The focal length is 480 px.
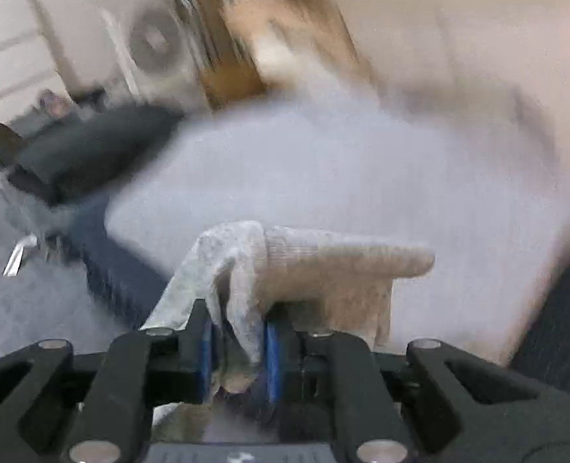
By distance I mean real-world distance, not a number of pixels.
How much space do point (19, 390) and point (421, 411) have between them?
0.217ft

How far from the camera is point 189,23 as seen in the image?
1.53 meters

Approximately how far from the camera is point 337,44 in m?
1.06

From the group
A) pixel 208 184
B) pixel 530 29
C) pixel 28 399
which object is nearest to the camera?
pixel 28 399

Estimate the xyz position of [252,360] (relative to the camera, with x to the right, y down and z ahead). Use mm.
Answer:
(-7, 29, 106)

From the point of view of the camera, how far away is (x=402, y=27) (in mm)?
1183

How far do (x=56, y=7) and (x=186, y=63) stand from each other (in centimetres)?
51.7

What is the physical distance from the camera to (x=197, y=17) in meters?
1.52

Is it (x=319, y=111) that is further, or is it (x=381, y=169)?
(x=319, y=111)

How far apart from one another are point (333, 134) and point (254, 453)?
264 millimetres

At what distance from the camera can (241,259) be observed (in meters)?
0.11

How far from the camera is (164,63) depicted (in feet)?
4.94

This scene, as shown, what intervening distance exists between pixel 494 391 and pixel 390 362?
23 millimetres

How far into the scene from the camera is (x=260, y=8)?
41.03 inches

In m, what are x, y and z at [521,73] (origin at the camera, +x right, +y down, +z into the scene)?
(0.578, -0.365, 1.037)

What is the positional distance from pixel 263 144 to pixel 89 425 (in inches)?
10.35

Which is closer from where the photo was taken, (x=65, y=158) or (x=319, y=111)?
(x=319, y=111)

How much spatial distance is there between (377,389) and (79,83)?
68.73 inches

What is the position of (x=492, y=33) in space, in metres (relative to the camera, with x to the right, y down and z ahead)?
(0.506, -0.460, 1.031)

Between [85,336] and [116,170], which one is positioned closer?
[85,336]

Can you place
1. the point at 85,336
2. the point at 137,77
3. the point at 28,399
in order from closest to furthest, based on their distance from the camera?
the point at 28,399, the point at 85,336, the point at 137,77

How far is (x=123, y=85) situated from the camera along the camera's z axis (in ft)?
5.18

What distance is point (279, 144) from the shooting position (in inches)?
12.10
